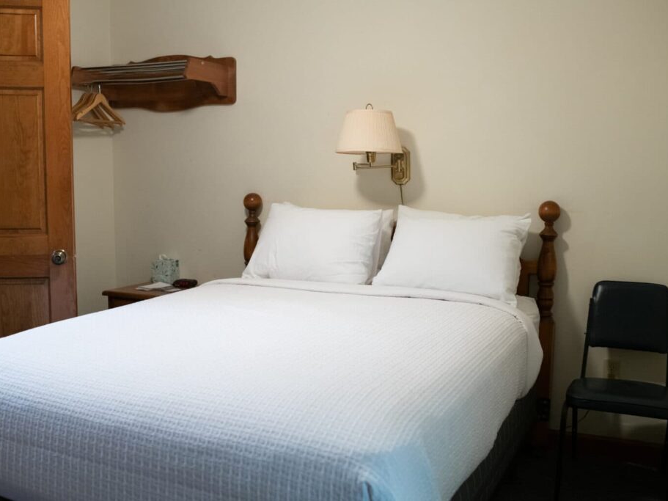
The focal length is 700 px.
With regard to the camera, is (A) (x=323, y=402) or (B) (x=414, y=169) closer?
(A) (x=323, y=402)

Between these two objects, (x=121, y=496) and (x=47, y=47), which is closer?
(x=121, y=496)

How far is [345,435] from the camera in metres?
1.38

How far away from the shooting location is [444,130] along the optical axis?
10.8 ft

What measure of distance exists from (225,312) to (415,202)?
1283mm

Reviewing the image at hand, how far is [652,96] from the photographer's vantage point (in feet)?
9.50

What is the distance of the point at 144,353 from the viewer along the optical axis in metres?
1.92

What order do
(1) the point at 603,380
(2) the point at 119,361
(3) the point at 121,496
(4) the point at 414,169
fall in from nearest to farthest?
(3) the point at 121,496
(2) the point at 119,361
(1) the point at 603,380
(4) the point at 414,169

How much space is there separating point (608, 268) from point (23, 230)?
252 cm

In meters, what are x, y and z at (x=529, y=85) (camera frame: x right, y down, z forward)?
(0.87, -0.73, 3.10)

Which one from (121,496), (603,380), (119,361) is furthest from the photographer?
(603,380)

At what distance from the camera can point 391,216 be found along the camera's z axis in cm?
328

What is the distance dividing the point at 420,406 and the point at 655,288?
1.68 m

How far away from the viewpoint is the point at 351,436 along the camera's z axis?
1.38 meters

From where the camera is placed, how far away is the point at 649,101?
2.90m

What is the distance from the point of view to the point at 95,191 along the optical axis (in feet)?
13.3

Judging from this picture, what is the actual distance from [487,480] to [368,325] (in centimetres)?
59

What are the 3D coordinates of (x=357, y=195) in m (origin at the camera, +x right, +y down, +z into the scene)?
(0.12, -0.28, 3.50)

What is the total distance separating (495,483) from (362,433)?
1.06m

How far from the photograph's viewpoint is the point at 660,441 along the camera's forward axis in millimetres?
2980

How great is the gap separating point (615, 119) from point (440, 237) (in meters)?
0.90

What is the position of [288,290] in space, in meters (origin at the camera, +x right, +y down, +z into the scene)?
(-0.20, 0.17, 2.99)

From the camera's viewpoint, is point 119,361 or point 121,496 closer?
point 121,496
